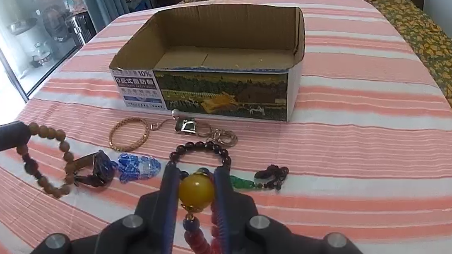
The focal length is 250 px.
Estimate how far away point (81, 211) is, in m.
0.281
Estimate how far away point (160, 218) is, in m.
0.077
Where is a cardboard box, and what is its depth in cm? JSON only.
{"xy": [205, 59], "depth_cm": 49.2}
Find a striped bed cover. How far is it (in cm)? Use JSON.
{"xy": [377, 156], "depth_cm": 25.2}
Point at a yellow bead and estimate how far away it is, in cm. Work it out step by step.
Location: (195, 188)
Endpoints: (186, 176), (206, 207)
Apparent size = sqrt((206 - 186)^2 + (207 - 176)^2) = 37 px
Physical size ≈ 1.7 cm
Distance = focal length * physical size / apparent size = 250 * 1.7 / 37 = 11.5 cm
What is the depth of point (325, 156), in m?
0.277
